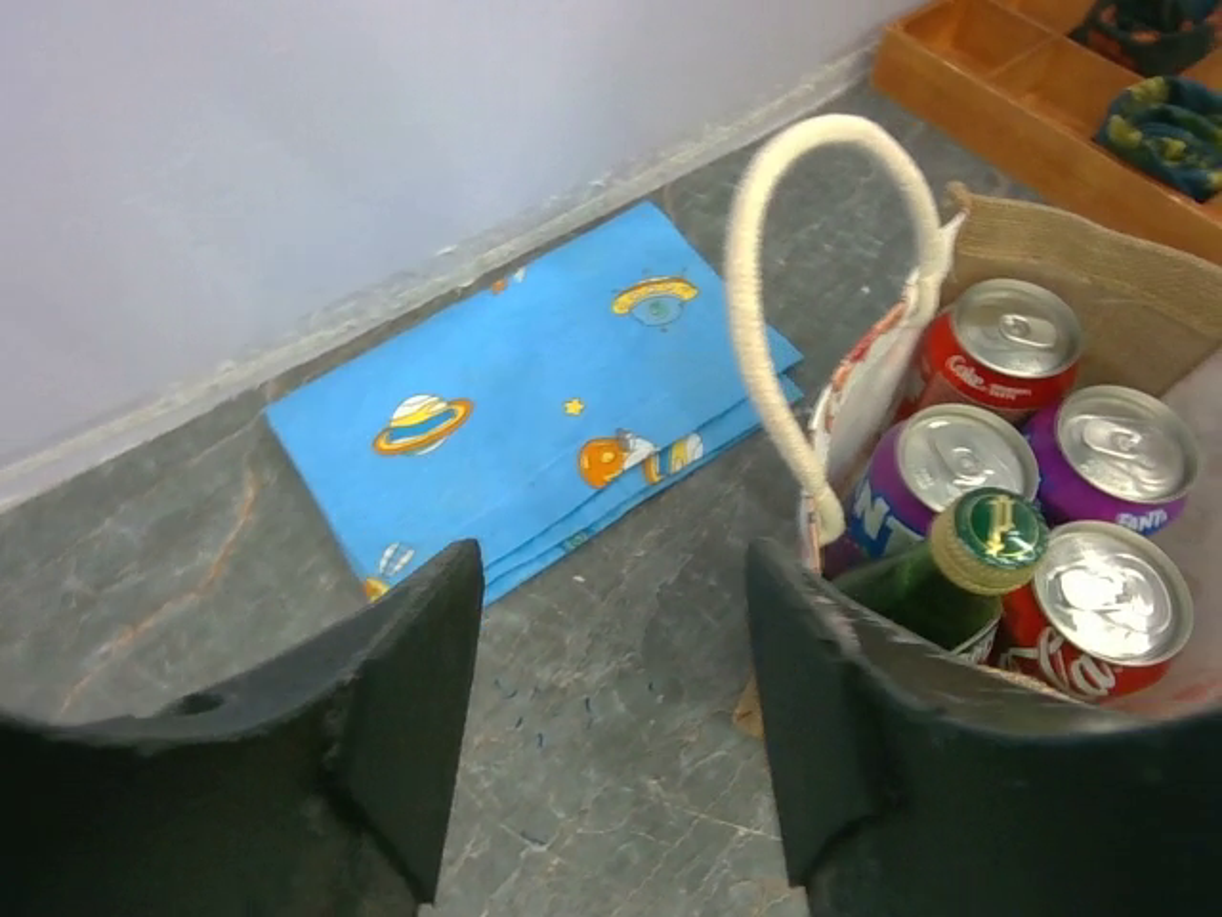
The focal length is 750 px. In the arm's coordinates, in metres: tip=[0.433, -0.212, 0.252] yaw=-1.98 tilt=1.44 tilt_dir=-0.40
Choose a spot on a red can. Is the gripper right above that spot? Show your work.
Red can: pixel (1003, 352)
Going straight down, the gripper lands at: (643, 766)
Offset right in the picture ≈ 0.162 m
Offset up in the picture ≈ 0.144 m
Picture right, in the arm's axes = (cos(yaw), sin(yaw)) = (cos(-1.98), sin(-1.98)) = (-0.398, -0.917)
Picture up, in the arm's axes = (-sin(yaw), cos(yaw)) = (0.917, -0.398)
Move = offset right × picture right + offset up × picture up = 0.162 × (-0.398, -0.917) + 0.144 × (0.917, -0.398) = (0.068, -0.206) m
Goal = tip + move = (0.433, -0.212) + (0.068, -0.206) = (0.501, -0.418) m
Length of the move = √(0.068² + (-0.206)²) = 0.217 m
Lined up (within 0.02 m)? 0.217 ≥ 0.02, so no
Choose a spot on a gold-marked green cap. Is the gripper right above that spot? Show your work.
Gold-marked green cap: pixel (990, 535)
Going straight down, the gripper lands at: (643, 766)
Offset right in the picture ≈ 0.099 m
Offset up in the picture ≈ 0.024 m
Picture right, in the arm's axes = (cos(yaw), sin(yaw)) = (cos(-1.98), sin(-1.98)) = (-0.398, -0.917)
Picture up, in the arm's axes = (-sin(yaw), cos(yaw)) = (0.917, -0.398)
Move = offset right × picture right + offset up × picture up = 0.099 × (-0.398, -0.917) + 0.024 × (0.917, -0.398) = (-0.017, -0.100) m
Goal = tip + move = (0.433, -0.212) + (-0.017, -0.100) = (0.416, -0.312) m
Length of the move = √((-0.017)² + (-0.100)²) = 0.101 m
Lined up (within 0.02 m)? 0.101 ≥ 0.02, so no
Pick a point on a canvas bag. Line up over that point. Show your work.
Canvas bag: pixel (1142, 297)
Going straight down, the gripper lands at: (643, 766)
Offset right in the picture ≈ 0.216 m
Offset up in the picture ≈ 0.157 m
Picture right, in the arm's axes = (cos(yaw), sin(yaw)) = (cos(-1.98), sin(-1.98)) = (-0.398, -0.917)
Picture up, in the arm's axes = (-sin(yaw), cos(yaw)) = (0.917, -0.398)
Move = offset right × picture right + offset up × picture up = 0.216 × (-0.398, -0.917) + 0.157 × (0.917, -0.398) = (0.058, -0.261) m
Goal = tip + move = (0.433, -0.212) + (0.058, -0.261) = (0.491, -0.473) m
Length of the move = √(0.058² + (-0.261)²) = 0.267 m
Lined up before the move (within 0.02 m)? 0.267 ≥ 0.02, so no
